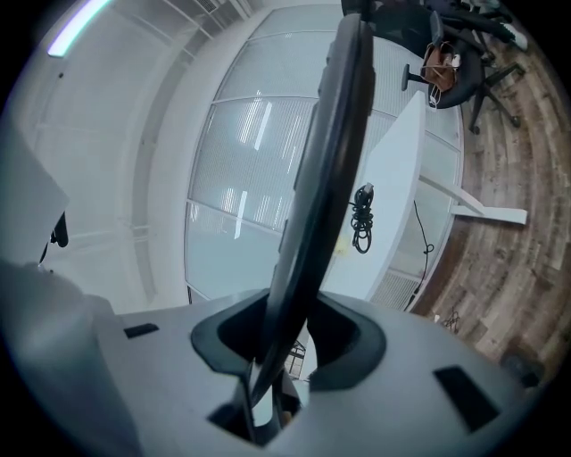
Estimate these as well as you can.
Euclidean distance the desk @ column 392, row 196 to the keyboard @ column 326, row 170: 32.8 cm
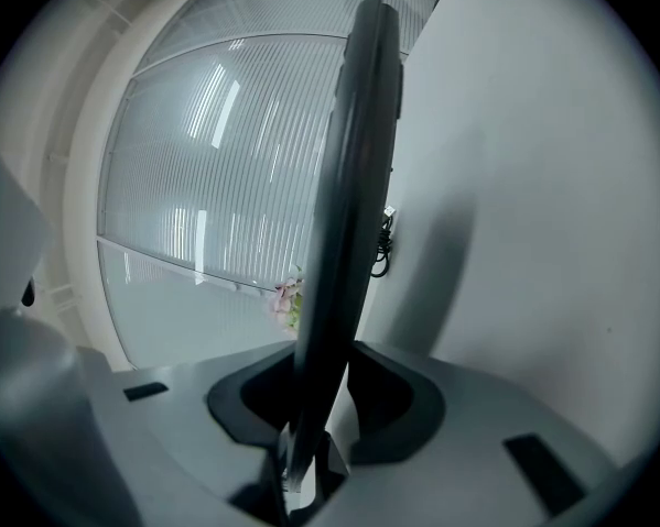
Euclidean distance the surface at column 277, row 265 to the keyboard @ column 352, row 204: 56.1 cm
